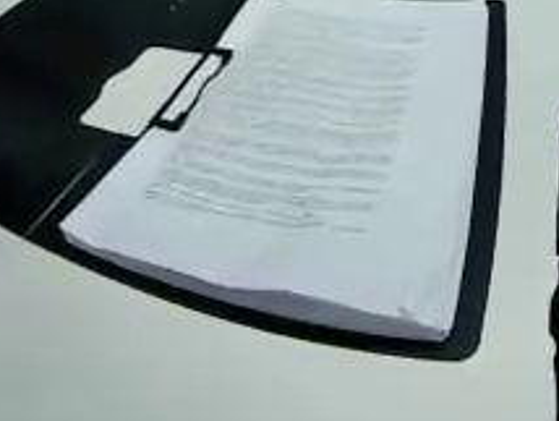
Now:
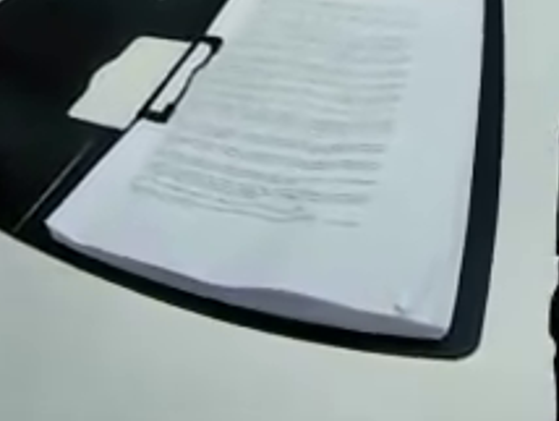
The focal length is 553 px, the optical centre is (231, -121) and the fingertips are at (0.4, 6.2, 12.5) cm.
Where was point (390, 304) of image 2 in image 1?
[395, 306]
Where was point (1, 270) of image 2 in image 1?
[8, 272]
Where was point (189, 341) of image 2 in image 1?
[196, 341]
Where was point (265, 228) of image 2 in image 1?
[274, 233]
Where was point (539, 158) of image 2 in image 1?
[539, 159]
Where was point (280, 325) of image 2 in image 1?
[286, 326]
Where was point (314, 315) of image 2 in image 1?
[320, 316]
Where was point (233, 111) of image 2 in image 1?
[244, 121]
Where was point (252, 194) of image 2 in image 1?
[261, 201]
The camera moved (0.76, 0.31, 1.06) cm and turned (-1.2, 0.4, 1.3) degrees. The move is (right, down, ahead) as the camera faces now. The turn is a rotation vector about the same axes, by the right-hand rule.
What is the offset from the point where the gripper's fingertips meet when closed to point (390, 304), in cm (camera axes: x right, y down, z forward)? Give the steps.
In image 1: (395, 306)
Lens distortion: too large to triangulate
Estimated depth: about 17.7 cm
Right of the camera: about 6.8 cm
Down from the camera: about 18.1 cm
From the fingertips = (right, down, depth) - fingertips = (6.8, 18.1, 17.7) - (0.4, 6.2, 12.5) = (6.4, 11.9, 5.2) cm
Between the fingers? no
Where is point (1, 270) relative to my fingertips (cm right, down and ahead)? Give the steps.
In image 1: (8, 272)
Lens distortion: too large to triangulate
Estimated depth: about 23.0 cm
Right of the camera: about -12.8 cm
Down from the camera: about 21.7 cm
From the fingertips = (right, down, depth) - fingertips = (-12.8, 21.7, 23.0) - (0.4, 6.2, 12.5) = (-13.2, 15.5, 10.5) cm
Between the fingers? no
